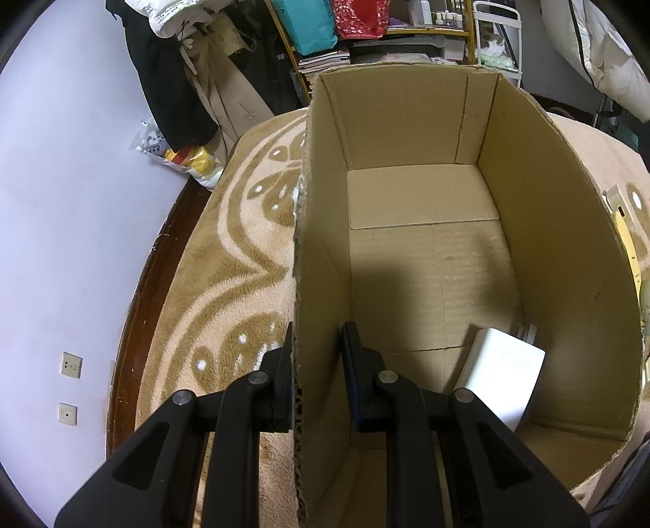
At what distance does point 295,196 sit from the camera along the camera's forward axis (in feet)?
0.87

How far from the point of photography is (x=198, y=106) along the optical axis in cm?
66.9

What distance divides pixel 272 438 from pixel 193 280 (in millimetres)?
195

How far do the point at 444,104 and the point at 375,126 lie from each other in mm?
62

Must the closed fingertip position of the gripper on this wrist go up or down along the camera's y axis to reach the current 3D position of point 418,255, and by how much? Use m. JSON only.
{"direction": "up", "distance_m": 0.042}

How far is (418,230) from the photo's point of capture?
0.616 feet

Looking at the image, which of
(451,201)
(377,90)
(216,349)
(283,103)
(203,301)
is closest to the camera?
(377,90)

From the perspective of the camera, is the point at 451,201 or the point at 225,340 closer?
the point at 451,201

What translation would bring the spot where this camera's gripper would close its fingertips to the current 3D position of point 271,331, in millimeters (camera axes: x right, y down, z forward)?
(-43, 22, 77)

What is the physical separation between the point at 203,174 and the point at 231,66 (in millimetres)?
455

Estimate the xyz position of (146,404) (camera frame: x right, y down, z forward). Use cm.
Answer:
(-20.4, 16.3, 20.5)

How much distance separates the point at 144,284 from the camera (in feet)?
2.77

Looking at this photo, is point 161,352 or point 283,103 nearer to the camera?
point 161,352

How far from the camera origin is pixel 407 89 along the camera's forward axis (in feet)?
0.47

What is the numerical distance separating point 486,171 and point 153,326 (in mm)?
1147

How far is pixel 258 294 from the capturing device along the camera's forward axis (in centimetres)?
23.0

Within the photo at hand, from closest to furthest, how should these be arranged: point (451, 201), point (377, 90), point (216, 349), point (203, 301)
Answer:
point (377, 90)
point (451, 201)
point (216, 349)
point (203, 301)

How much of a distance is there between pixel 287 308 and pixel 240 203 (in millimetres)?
160

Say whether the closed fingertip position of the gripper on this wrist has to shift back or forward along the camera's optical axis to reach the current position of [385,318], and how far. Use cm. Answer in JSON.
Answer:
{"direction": "forward", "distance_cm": 3.7}

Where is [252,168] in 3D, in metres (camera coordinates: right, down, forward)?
(-0.099, -0.138, 0.332)

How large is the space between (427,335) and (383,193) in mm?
125

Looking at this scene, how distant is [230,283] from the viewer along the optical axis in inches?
9.59

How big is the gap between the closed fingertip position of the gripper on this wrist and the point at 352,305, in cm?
5.2

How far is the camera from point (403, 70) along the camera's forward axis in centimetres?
12.9

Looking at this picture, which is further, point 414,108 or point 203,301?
point 203,301

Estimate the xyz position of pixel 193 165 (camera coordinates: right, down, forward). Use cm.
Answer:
(-50.7, -39.4, 84.7)

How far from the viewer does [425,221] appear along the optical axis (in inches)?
7.46
